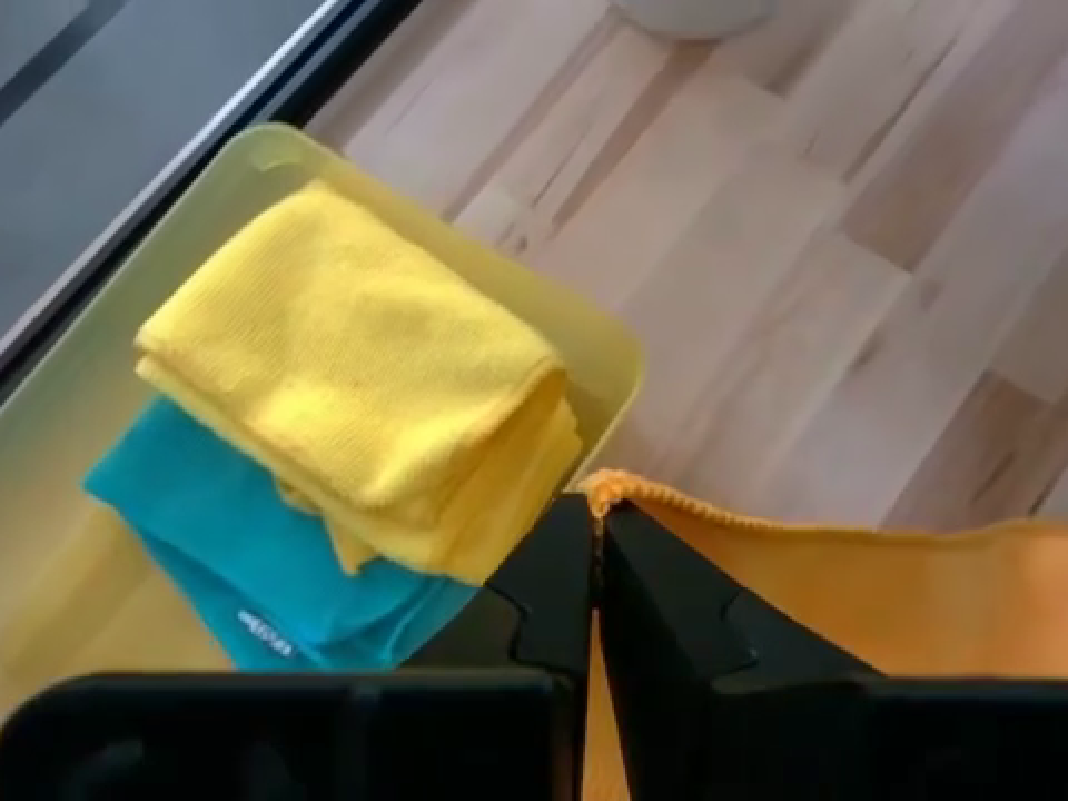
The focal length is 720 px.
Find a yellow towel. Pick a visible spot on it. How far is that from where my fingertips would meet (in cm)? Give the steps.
Where the fingertips would meet: at (606, 533), depth ~ 11.0 cm
Yellow towel: at (372, 379), depth ~ 26.0 cm
Ahead = object depth - fingertip depth = 26.0 - 11.0 = 15.0 cm
Right of the fingertips ~ -7.0 cm
Down from the fingertips ~ -2.9 cm
Total distance = sqrt(ahead**2 + right**2 + down**2) = sqrt(15.0**2 + (-7.0)**2 + (-2.9)**2) = 16.8 cm
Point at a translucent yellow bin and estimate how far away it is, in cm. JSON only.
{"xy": [7, 599], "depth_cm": 30.2}
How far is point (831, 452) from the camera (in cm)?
28.7
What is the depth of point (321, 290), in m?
0.27
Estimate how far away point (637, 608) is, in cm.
7.6
